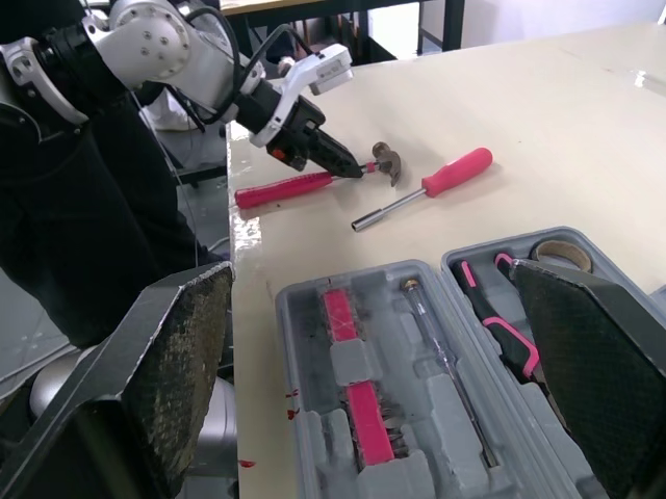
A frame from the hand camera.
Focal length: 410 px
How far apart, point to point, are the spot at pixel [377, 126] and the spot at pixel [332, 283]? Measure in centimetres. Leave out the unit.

29.7

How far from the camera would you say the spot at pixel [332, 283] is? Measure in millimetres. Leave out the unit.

306

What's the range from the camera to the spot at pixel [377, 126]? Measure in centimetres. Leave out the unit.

53.0

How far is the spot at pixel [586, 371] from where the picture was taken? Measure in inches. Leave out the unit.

2.8

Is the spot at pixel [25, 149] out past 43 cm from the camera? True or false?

False.

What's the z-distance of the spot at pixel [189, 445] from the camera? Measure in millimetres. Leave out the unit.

70

